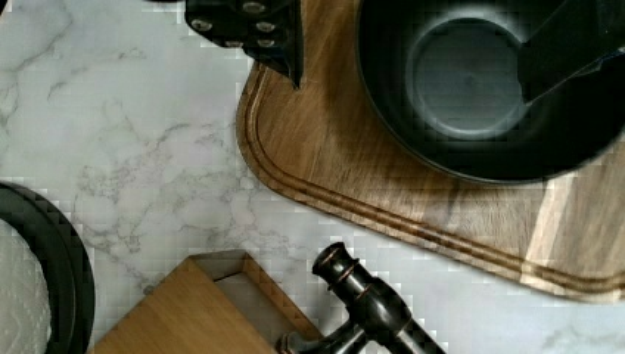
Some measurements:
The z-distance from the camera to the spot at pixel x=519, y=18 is 0.327 metres.
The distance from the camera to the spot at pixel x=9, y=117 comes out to 0.351 metres.
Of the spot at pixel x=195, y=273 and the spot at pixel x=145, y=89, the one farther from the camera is the spot at pixel x=145, y=89.
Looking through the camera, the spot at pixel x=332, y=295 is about 0.324 metres away.
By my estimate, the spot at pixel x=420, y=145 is 0.310 metres from the camera.
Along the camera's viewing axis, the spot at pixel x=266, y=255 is 0.331 metres out.
